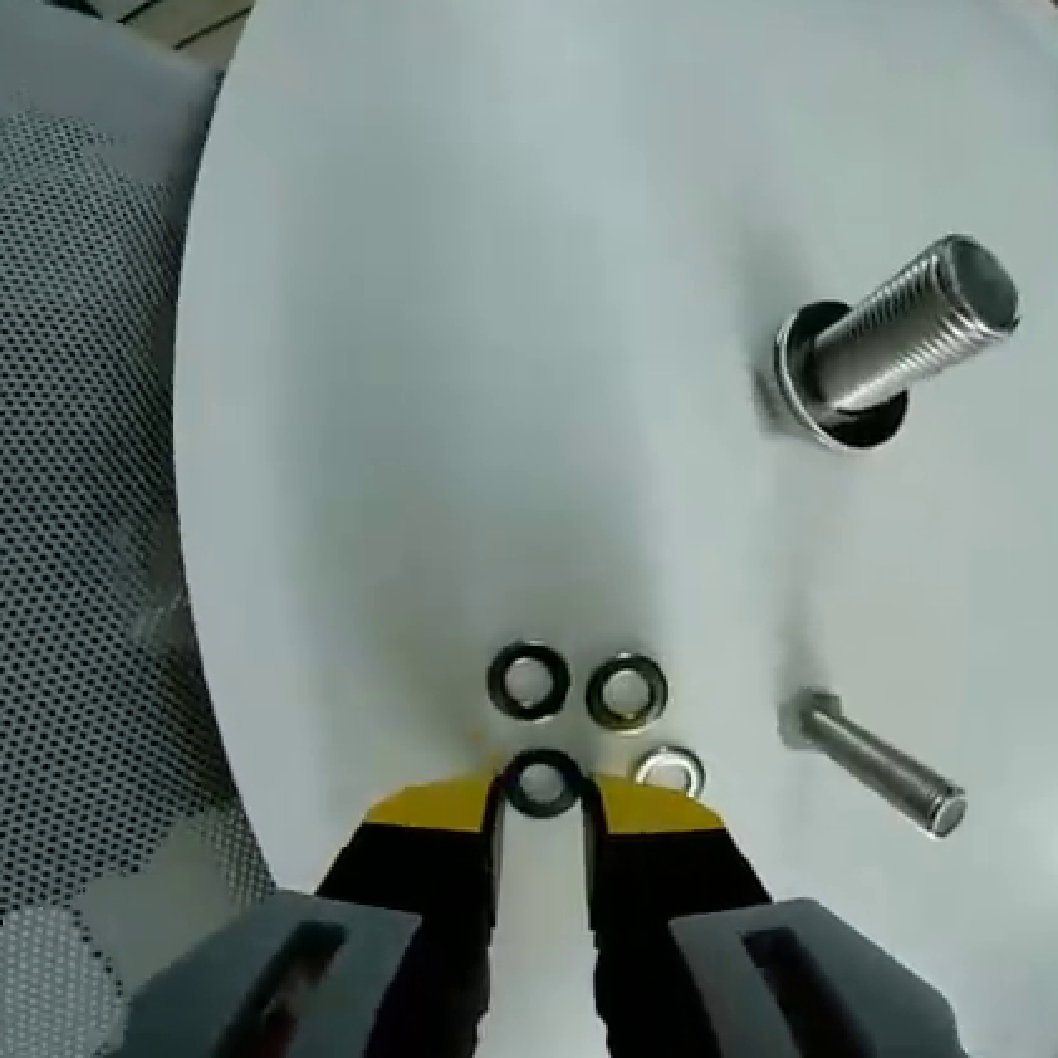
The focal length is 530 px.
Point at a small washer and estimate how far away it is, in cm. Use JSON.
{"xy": [627, 664], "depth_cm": 12.0}
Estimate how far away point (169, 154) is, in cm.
13.4
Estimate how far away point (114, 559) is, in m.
0.13
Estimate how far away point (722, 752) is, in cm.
12.0
